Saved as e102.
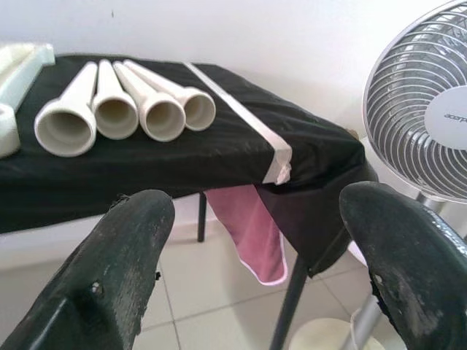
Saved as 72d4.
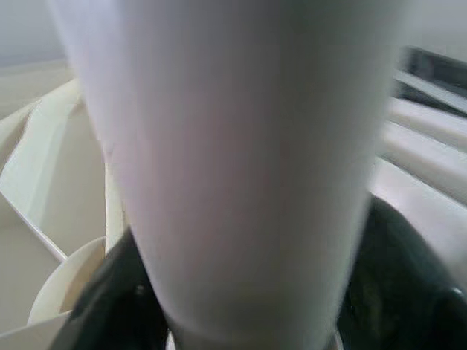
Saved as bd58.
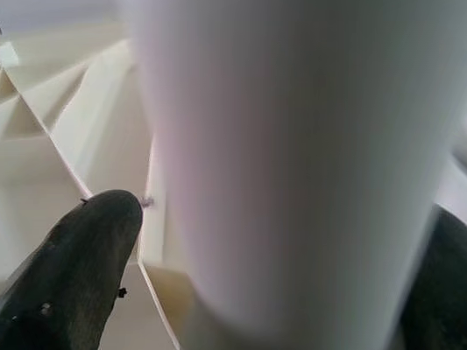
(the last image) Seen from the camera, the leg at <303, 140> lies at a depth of 4.8 cm.
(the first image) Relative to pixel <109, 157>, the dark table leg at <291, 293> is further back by 28.1 cm.
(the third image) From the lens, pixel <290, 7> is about 4.4 cm away.
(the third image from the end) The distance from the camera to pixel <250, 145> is 38.3 cm.
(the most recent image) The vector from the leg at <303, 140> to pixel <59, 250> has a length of 5.0 cm.
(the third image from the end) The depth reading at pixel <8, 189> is 26.6 cm.
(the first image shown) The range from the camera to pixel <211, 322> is 91.8 cm.
